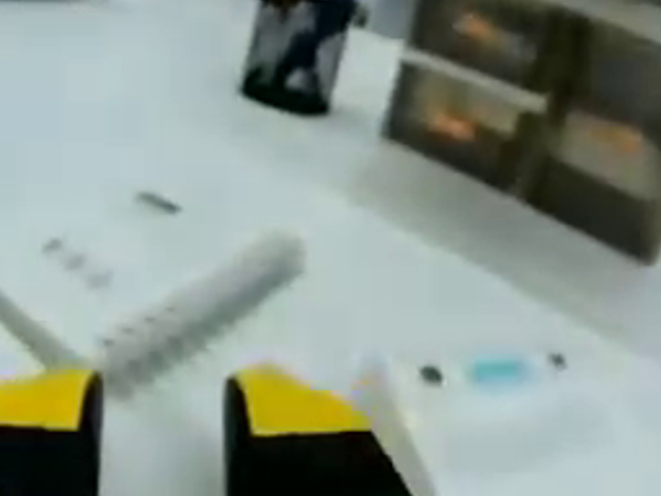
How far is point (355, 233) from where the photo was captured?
269mm

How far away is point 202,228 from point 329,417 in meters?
0.12

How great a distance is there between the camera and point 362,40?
947mm

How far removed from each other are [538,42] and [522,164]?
7.8 centimetres

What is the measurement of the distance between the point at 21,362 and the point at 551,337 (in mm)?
209

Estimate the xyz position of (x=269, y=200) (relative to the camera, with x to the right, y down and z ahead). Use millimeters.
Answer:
(-31, -24, 276)

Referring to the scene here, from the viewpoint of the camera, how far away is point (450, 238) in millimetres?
295

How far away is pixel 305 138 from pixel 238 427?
303 mm

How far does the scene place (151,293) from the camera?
163 millimetres

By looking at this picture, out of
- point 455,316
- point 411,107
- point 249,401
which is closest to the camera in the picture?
point 249,401

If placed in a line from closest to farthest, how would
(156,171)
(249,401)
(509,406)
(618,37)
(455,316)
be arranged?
1. (249,401)
2. (509,406)
3. (455,316)
4. (156,171)
5. (618,37)

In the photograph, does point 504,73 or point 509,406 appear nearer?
point 509,406

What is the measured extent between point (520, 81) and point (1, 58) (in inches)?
15.42

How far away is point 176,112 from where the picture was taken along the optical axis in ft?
1.16

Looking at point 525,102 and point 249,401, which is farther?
point 525,102

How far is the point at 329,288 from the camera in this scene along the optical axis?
221 millimetres

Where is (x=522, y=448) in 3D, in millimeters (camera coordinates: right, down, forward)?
(58, 59, 146)

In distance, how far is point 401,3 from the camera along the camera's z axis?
7.416 feet

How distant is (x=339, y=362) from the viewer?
184 millimetres

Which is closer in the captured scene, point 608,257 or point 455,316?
point 455,316

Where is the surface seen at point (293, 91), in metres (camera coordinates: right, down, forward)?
(-0.028, -0.123, 0.423)

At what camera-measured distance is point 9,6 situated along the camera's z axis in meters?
0.54

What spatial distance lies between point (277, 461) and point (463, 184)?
0.31 meters
